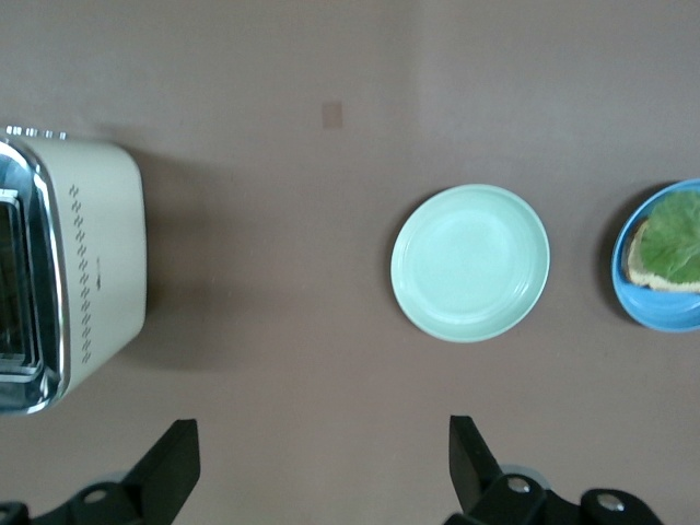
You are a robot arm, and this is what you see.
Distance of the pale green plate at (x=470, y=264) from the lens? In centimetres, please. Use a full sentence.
The range from the camera to the pale green plate at (x=470, y=264) is 53.8 cm.
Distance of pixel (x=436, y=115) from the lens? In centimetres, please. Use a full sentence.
The range from the camera to pixel (x=436, y=115) is 50.1 cm.
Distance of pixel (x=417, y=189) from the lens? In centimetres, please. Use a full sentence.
The range from the camera to pixel (x=417, y=189) is 52.0 cm.
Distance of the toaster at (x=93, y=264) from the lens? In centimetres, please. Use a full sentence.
The range from the camera to the toaster at (x=93, y=264) is 39.3 cm.
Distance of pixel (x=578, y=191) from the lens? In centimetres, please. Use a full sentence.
The range from the camera to pixel (x=578, y=191) is 52.9 cm.
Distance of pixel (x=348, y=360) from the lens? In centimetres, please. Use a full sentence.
The range from the camera to pixel (x=348, y=360) is 56.9 cm.
